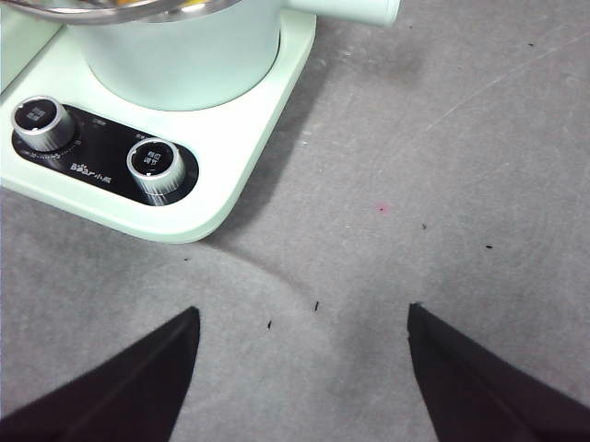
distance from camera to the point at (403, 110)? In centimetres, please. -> Its depth is about 39.5 centimetres.
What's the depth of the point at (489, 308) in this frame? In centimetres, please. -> The depth is 31.9 centimetres.
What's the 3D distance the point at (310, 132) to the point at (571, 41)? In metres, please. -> About 0.313 metres apart.
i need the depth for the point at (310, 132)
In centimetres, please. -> Estimated at 37.8 centimetres.
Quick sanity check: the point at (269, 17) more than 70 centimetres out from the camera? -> No.
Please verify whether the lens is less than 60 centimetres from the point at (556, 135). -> Yes.
